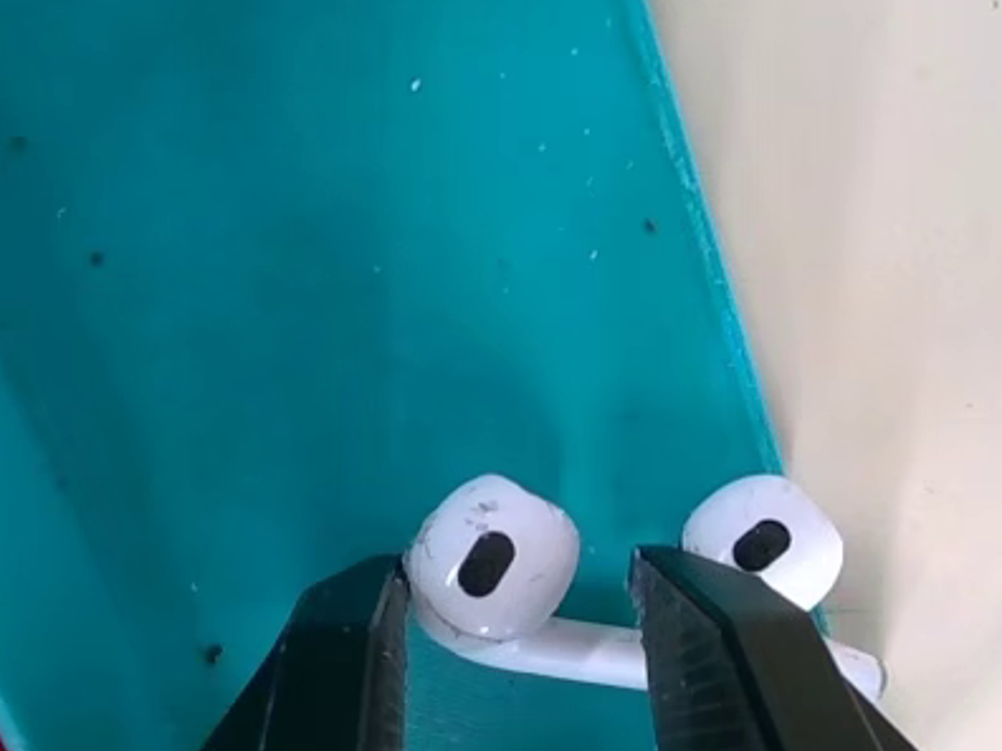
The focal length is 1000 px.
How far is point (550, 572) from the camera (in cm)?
9.7
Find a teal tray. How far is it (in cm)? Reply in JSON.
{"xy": [175, 274], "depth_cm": 10.2}
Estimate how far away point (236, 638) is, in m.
0.103
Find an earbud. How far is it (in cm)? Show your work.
Pixel: (494, 560)
Edges: (449, 649), (573, 576)
Size in the image = √((573 - 449)² + (649 - 576)²) = 144 px
Actual size ≈ 1.4 cm
Distance = focal length × actual size / size in the image = 1000 × 1.4 / 144 = 9.7 cm
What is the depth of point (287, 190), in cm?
10.4
